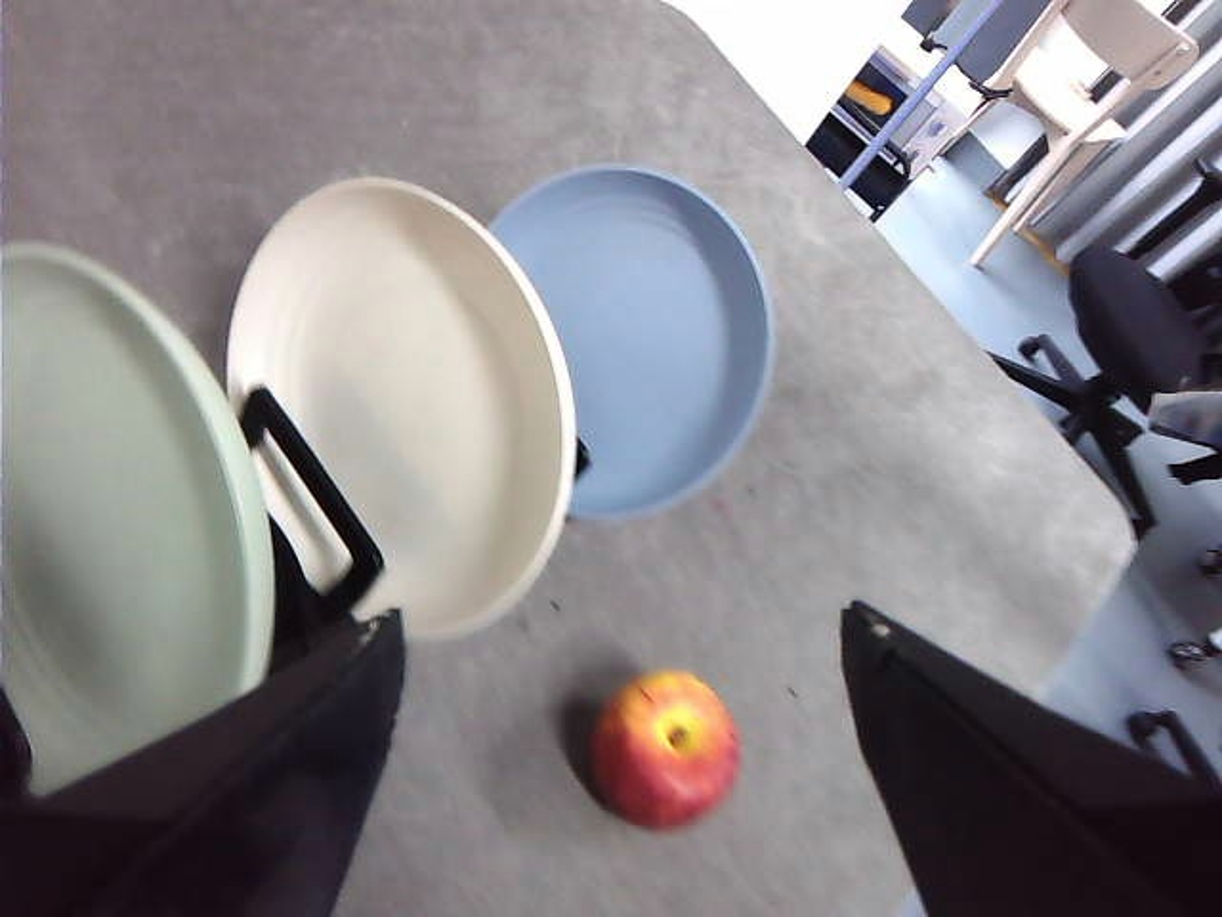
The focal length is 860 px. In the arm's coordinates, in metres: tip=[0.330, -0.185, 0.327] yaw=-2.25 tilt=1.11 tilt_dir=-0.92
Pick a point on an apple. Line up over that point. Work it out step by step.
Apple: pixel (663, 747)
Where the gripper would land: below the picture
Error right in the picture ≈ 0.141 m
Error up in the picture ≈ 0.097 m
Picture right, in the arm's axes = (cos(yaw), sin(yaw)) = (cos(-2.25), sin(-2.25)) = (-0.628, -0.778)
Picture up, in the arm's axes = (-sin(yaw), cos(yaw)) = (0.778, -0.628)
Move = error right · picture right + error up · picture up = 0.141 · (-0.628, -0.778) + 0.097 · (0.778, -0.628) = (-0.013, -0.171) m
New position = tip + move = (0.330, -0.185) + (-0.013, -0.171) = (0.317, -0.356) m
Distance to move = √((-0.013)² + (-0.171)²) = 0.171 m
Already lined up (within 0.02 m)? 0.171 ≥ 0.02, so no
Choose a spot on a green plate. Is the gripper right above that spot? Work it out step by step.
Green plate: pixel (107, 518)
Where the gripper would land: below the picture
Error right in the picture ≈ -0.114 m
Error up in the picture ≈ 0.130 m
Picture right, in the arm's axes = (cos(yaw), sin(yaw)) = (cos(-2.25), sin(-2.25)) = (-0.628, -0.778)
Picture up, in the arm's axes = (-sin(yaw), cos(yaw)) = (0.778, -0.628)
Move = error right · picture right + error up · picture up = -0.114 · (-0.628, -0.778) + 0.130 · (0.778, -0.628) = (0.173, 0.007) m
New position = tip + move = (0.330, -0.185) + (0.173, 0.007) = (0.503, -0.178) m
Distance to move = √(0.173² + 0.007²) = 0.173 m
Lined up (within 0.02 m)? 0.173 ≥ 0.02, so no
